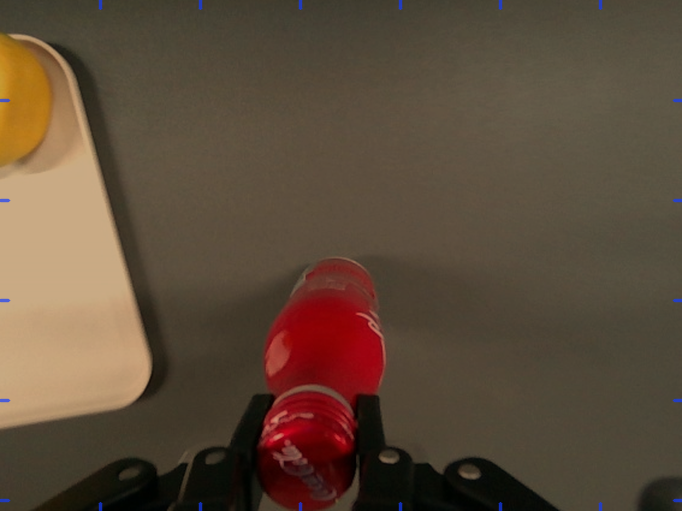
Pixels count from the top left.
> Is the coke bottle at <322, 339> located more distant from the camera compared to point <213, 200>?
no
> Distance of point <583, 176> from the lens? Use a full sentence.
Point <583, 176> has a depth from the camera of 32.7 cm.
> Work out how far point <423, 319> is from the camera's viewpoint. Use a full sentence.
Point <423, 319> appears at a camera distance of 34.3 cm.
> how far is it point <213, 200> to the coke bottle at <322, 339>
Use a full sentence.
Measured point to point, point <213, 200> and the coke bottle at <322, 339> are 19.0 cm apart.
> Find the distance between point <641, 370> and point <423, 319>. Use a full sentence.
The actual distance between point <641, 370> and point <423, 319> is close to 17.3 cm.
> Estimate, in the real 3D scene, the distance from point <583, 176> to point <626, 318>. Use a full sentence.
The actual distance between point <583, 176> and point <626, 318> is close to 11.2 cm.
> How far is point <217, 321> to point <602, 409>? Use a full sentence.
Measured in 3D, the distance from point <217, 321> to point <602, 409> is 30.3 cm.
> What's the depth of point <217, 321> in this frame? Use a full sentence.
The camera is separated from point <217, 321> by 34.3 cm.
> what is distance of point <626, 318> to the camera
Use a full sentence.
From the viewpoint of this photo, point <626, 318> is 34.4 cm away.
